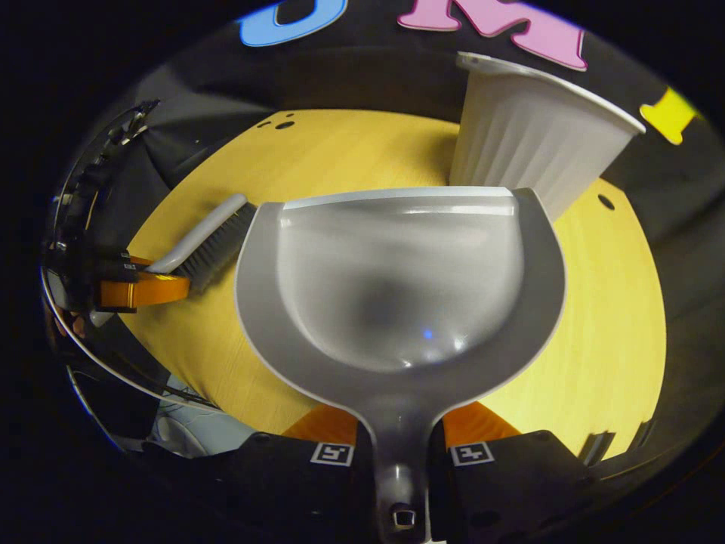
Give me the direct distance from the grey dustpan at (399, 283) to the white ribbed bin at (531, 146).
20.5cm

Estimate depth: the grey dustpan at (399, 283).
15.1cm

I want to know how far the point at (550, 303) is from the camera.
10.2cm

Quick one: depth of the white ribbed bin at (531, 146)?
16.3cm

